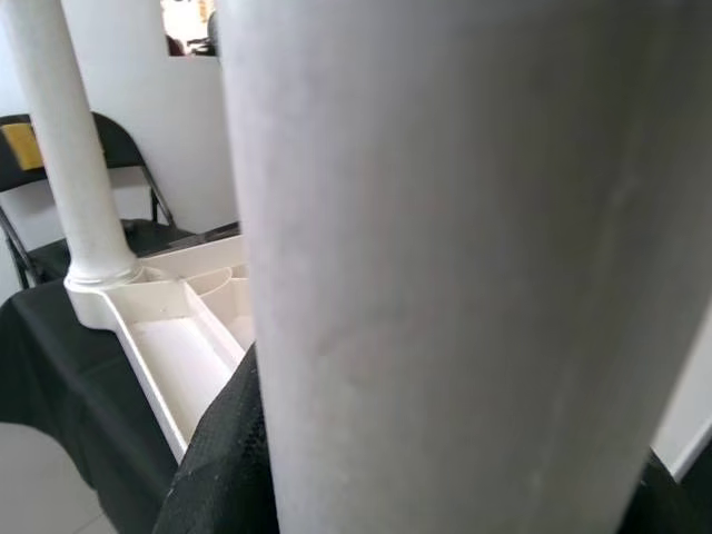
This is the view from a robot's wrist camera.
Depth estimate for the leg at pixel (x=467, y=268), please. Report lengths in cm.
4.9 cm
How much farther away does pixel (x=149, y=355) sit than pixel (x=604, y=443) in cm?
20.6 cm
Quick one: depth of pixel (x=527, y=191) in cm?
4.6 cm
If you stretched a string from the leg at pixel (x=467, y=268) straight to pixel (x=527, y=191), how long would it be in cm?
1.0 cm
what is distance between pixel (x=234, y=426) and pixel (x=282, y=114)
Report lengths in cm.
4.4 cm
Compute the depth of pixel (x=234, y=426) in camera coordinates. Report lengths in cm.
6.5 cm
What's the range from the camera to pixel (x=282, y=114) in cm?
4.8 cm
